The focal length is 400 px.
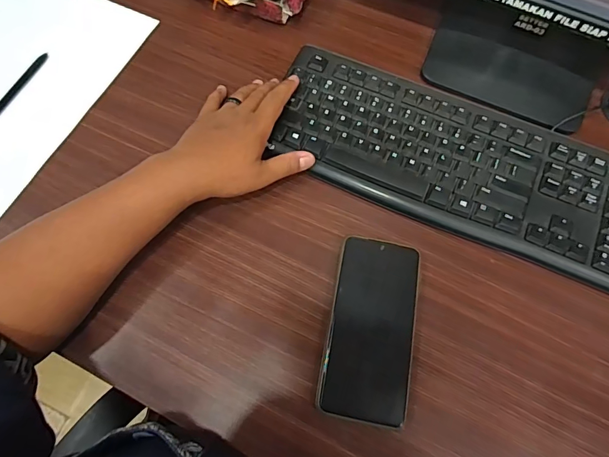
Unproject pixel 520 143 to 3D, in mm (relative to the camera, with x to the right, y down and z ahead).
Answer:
(228, -90, 437)

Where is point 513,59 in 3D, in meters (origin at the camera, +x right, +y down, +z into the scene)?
(0.248, -0.201, 0.490)

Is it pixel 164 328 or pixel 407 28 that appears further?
pixel 407 28

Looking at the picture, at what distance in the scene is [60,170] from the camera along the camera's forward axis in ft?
1.386

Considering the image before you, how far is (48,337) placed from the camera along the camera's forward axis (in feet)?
1.093

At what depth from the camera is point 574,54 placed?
0.497 metres

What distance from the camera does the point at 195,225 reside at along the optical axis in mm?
409

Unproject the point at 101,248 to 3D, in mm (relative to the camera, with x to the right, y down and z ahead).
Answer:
(-173, 17, 335)

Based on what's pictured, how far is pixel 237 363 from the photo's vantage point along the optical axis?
36.4cm

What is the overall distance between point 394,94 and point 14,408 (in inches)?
17.62

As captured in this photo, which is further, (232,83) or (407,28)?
(407,28)

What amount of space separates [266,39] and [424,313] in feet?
1.247

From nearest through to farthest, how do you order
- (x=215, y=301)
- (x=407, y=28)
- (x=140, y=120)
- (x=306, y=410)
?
(x=306, y=410), (x=215, y=301), (x=140, y=120), (x=407, y=28)

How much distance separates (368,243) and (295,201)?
0.088 meters

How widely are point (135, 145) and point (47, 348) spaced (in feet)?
0.758

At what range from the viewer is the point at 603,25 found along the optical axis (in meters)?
0.414

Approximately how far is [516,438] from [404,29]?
47.6 cm

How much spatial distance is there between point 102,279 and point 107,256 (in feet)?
0.080

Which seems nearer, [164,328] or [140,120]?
[164,328]

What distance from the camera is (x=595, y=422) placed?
14.26 inches

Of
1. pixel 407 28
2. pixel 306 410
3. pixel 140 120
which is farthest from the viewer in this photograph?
pixel 407 28

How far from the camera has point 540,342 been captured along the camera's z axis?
0.383 meters

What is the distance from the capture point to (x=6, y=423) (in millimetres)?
258
